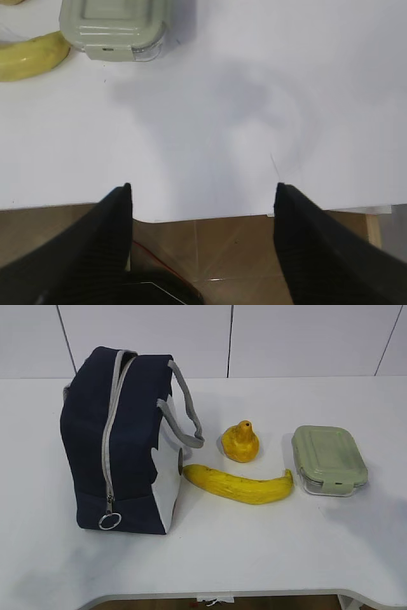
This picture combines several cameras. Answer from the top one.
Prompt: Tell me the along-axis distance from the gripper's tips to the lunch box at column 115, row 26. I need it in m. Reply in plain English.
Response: Only counting the approach direction, the lunch box at column 115, row 26 is forward of the fingertip plane by 0.215 m.

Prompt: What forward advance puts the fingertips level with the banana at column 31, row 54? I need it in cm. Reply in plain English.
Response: The fingertips would come level with the banana at column 31, row 54 after a forward move of 23.2 cm.

